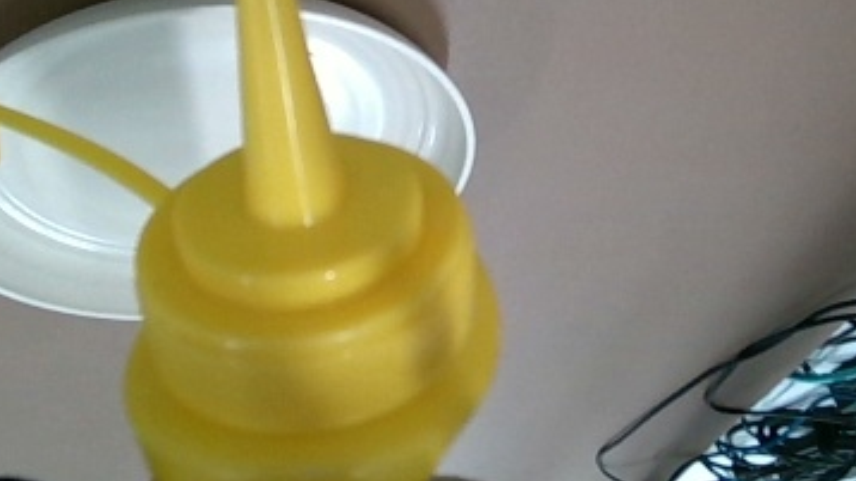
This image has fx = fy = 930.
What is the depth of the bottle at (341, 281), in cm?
9.9
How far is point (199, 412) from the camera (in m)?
0.09
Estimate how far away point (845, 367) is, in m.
0.79
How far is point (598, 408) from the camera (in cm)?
75.6
